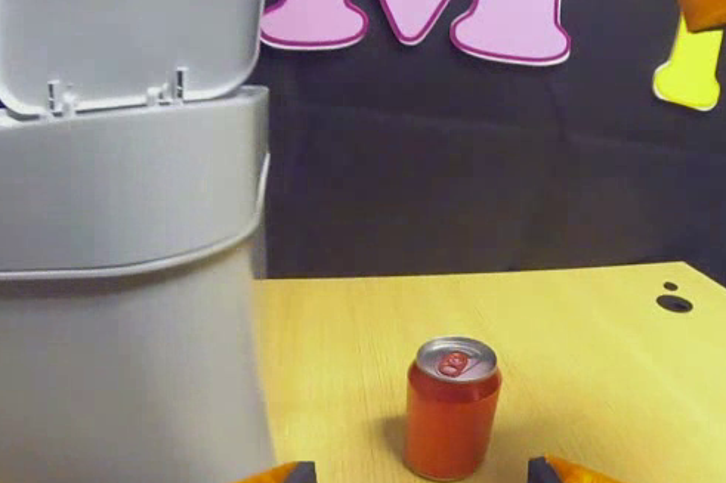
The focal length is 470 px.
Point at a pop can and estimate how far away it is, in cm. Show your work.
Location: (450, 408)
Endpoints: (406, 407), (493, 412)
Span in pixels = sqrt((493 - 406)**2 + (412 - 407)**2) = 87 px
Actual span ~ 5.9 cm
Depth = focal length * actual span / span in pixels = 470 * 5.9 / 87 = 31.9 cm
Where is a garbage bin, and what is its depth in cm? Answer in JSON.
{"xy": [58, 297], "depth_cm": 10.8}
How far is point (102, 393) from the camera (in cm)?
12.8
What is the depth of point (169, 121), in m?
0.106
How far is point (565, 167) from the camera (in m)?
0.608
